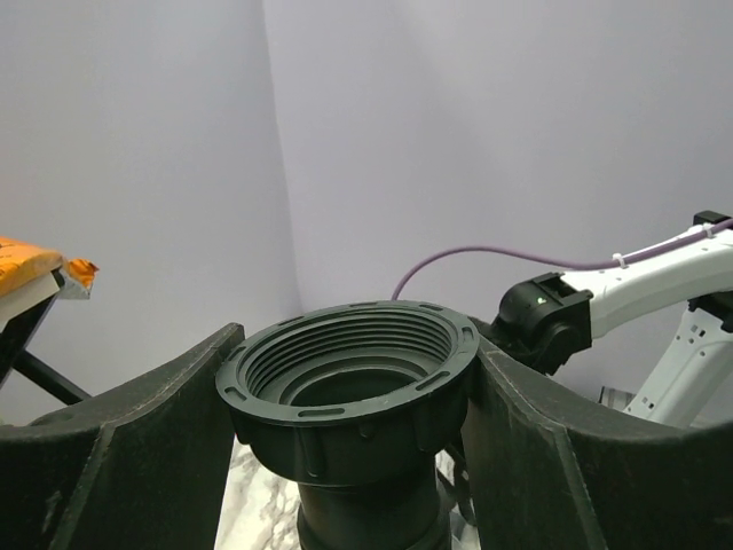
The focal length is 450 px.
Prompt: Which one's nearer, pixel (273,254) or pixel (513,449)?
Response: pixel (513,449)

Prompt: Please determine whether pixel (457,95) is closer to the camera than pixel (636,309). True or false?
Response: false

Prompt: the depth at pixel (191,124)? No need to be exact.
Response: 83 centimetres

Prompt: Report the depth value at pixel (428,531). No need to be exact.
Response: 12 centimetres

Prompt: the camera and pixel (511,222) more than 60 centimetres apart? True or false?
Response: true

